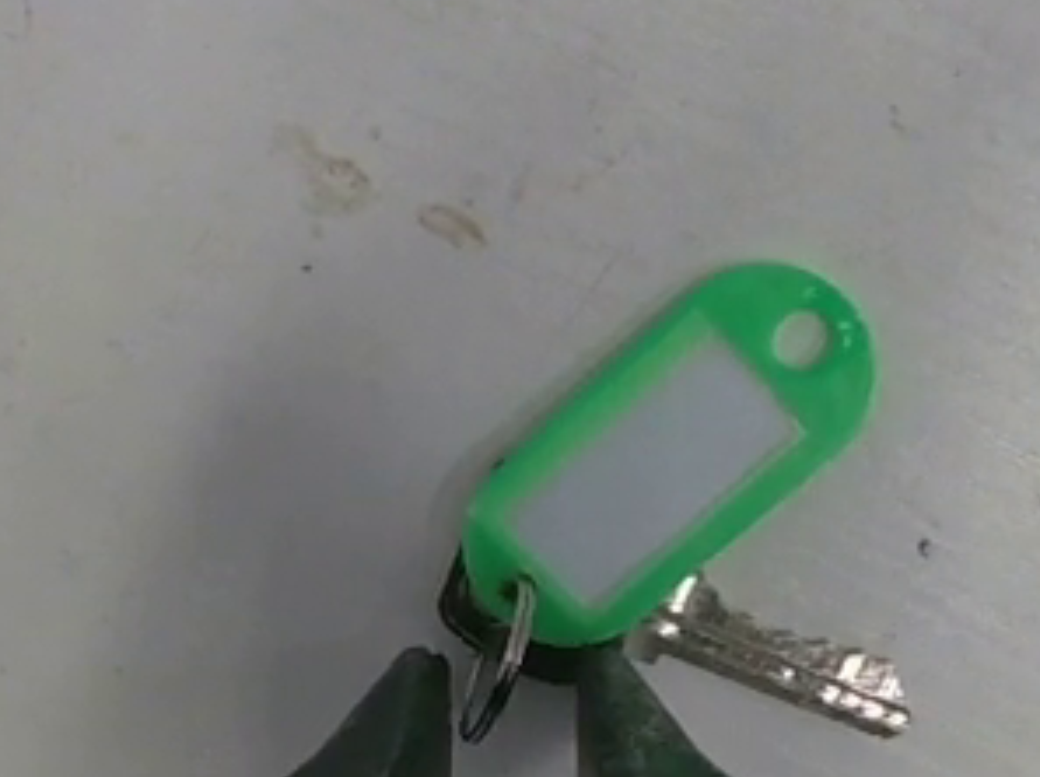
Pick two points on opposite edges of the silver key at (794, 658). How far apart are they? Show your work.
Physical size ~ 2.8 cm
Opposite edges: (661, 613), (906, 696)
Size in pixels = sqrt((906 - 661)**2 + (696 - 613)**2) = 259 px
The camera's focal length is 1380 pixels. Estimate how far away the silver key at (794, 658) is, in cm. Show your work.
Distance = focal length * physical size / size in pixels = 1380 * 2.8 / 259 = 14.9 cm
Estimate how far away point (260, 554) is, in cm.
15.1
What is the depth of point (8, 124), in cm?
13.9
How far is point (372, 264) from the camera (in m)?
0.140
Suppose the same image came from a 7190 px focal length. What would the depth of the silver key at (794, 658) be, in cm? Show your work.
Distance = focal length * physical size / size in pixels = 7190 * 2.8 / 259 = 77.7 cm
